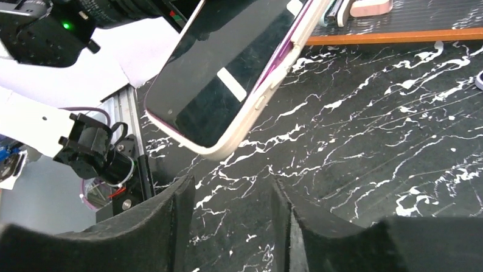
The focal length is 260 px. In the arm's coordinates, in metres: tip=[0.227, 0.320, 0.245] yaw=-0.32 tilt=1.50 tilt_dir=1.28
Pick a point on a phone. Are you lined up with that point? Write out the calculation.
Phone: at (229, 67)
Spot straight below the gripper: (231, 179)
Gap right in the image: about 0.019 m
Gap up in the image: about 0.039 m
Image right, in the arm's axes = (cos(yaw), sin(yaw)) = (cos(-0.32), sin(-0.32)) = (0.949, -0.315)
Image up, in the arm's axes = (-sin(yaw), cos(yaw)) = (0.315, 0.949)
Move = gap right * image right + gap up * image up = 0.019 * (0.949, -0.315) + 0.039 * (0.315, 0.949) = (0.030, 0.031) m
Target = tip + move = (0.227, 0.320) + (0.030, 0.031) = (0.257, 0.351) m
Distance to move = sqrt(0.030^2 + 0.031^2) = 0.043 m
Lined up (within 0.02 m)? 0.043 >= 0.02, so no
